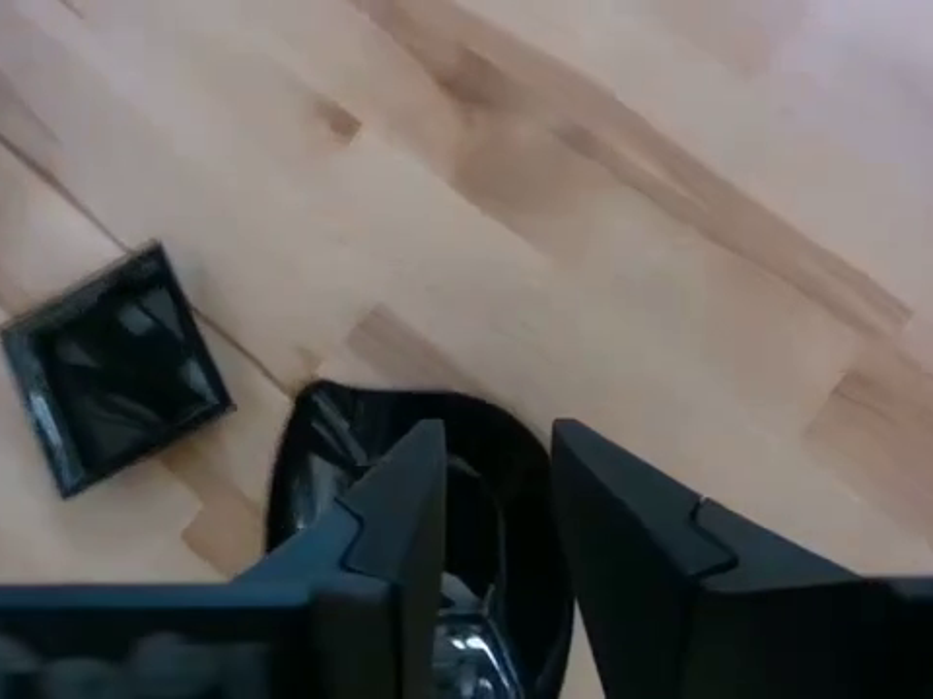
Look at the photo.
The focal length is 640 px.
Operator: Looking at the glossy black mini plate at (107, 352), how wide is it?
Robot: 60 millimetres
